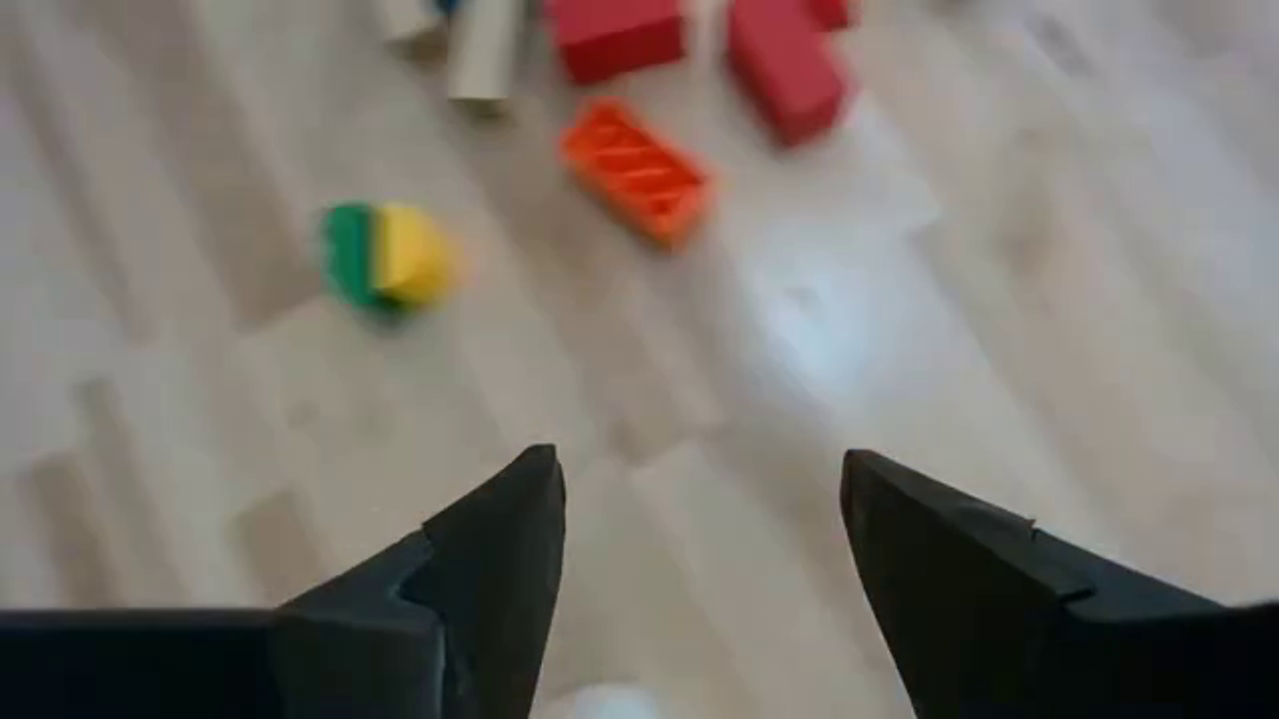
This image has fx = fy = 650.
1. Zoomed in at the top of this image and scrolling down, which of the yellow block at (410, 248) or the red block at (620, 36) comes into view first?
(a) the yellow block (b) the red block
b
2. To swap the places of the yellow block at (410, 248) and the red block at (620, 36), which way in the image must the yellow block at (410, 248) move, right or left?
(a) right (b) left
a
3. Would a block dropped immediately to the image-left of the yellow block at (410, 248) crowd the space between the yellow block at (410, 248) and the red block at (620, 36)?
(a) yes (b) no
b
